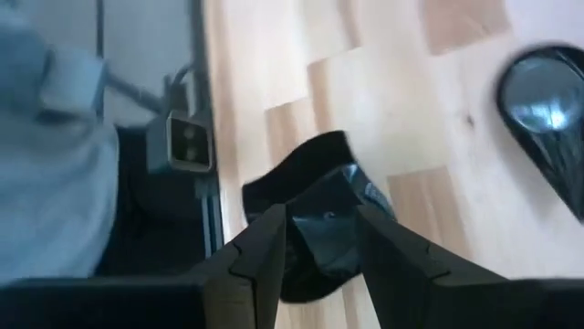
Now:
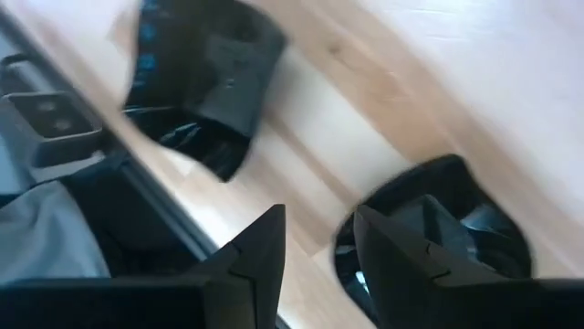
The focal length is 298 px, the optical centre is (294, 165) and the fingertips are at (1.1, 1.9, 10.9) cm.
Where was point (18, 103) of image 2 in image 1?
[173, 125]
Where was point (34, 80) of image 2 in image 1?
[190, 98]
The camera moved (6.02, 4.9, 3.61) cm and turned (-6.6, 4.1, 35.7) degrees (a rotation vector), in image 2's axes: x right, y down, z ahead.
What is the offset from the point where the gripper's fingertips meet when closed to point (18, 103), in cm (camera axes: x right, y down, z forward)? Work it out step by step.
In image 1: (173, 125)
Lens distortion: small
Corrected for the turn = (173, 125) rotated by (6.6, -4.1, -35.7) degrees = (136, 179)
Disparity in x = 136 - 18 = 118 px
Pixels from centre = 136 - 294 = -158 px
Depth = (focal length * move right - pixels from centre * move ahead) / disparity = (298 * 6.02 - (-158) * 3.61) / 118 = (1793.96 - (-570.38)) / 118 = 2364.34 / 118 = 20.0 cm
Right of the camera ≈ -18.7 cm
Down from the camera ≈ -4.2 cm
Offset = (right, down, depth) - fingertips = (-18.7, -4.2, 20.0) - (1.1, 1.9, 10.9) = (-19.8, -6.1, 9.1) cm
Is that point where the fingertips would close? no
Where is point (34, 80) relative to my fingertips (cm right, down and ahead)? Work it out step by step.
In image 1: (190, 98)
Lens distortion: small
Corrected for the turn = (190, 98) rotated by (6.6, -4.1, -35.7) degrees = (133, 145)
Disparity in x = 133 - 34 = 99 px
Pixels from centre = 133 - 294 = -161 px
Depth = (focal length * move right - pixels from centre * move ahead) / disparity = (298 * 6.02 - (-161) * 3.61) / 99 = (1793.96 - (-581.21)) / 99 = 2375.17 / 99 = 24.0 cm
Right of the camera ≈ -21.2 cm
Down from the camera ≈ -6.9 cm
Offset = (right, down, depth) - fingertips = (-21.2, -6.9, 24.0) - (1.1, 1.9, 10.9) = (-22.3, -8.8, 13.1) cm
Is that point where the fingertips would close? no
